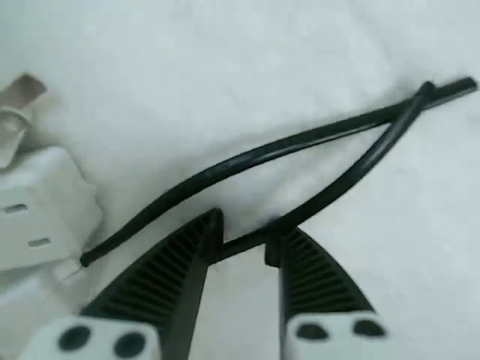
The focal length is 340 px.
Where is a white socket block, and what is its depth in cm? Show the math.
Position in the image: (50, 213)
Edge pixels: (51, 147), (51, 260)
Size in pixels = 260 − 147 = 113 px
Physical size ≈ 4.3 cm
Depth = focal length × physical size / size in pixels = 340 × 4.3 / 113 = 12.9 cm
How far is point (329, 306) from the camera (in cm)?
8.6
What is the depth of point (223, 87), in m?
0.114
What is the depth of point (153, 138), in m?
0.124
